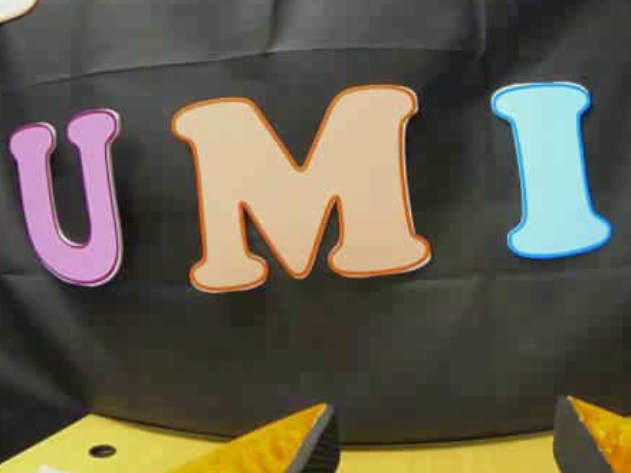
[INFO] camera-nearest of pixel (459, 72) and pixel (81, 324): pixel (459, 72)
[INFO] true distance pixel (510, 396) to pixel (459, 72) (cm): 55.8
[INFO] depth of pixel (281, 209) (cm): 62.9
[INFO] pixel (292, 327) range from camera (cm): 65.3
